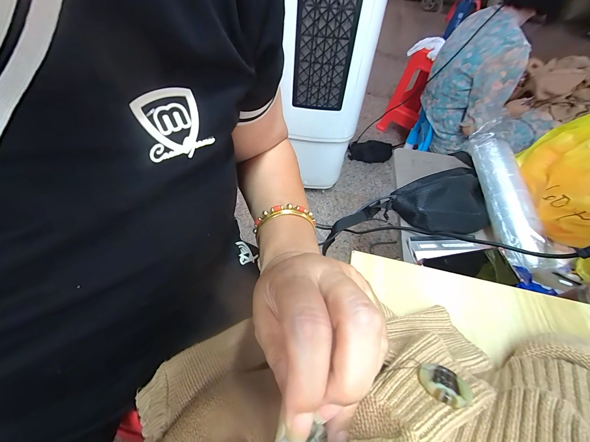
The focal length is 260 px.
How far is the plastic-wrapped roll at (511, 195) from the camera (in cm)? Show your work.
Edges: (480, 126), (544, 270)
Actual span: about 31.5 cm
Span in pixels = sqrt((544 - 480)^2 + (270 - 126)^2) = 158 px
Distance = focal length * actual span / span in pixels = 260 * 31.5 / 158 = 51.8 cm
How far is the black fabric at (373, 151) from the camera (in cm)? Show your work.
Edges: (347, 149), (394, 147)
Actual span: about 27.7 cm
Span in pixels = sqrt((394 - 347)^2 + (149 - 147)^2) = 47 px
Distance = focal length * actual span / span in pixels = 260 * 27.7 / 47 = 153.2 cm
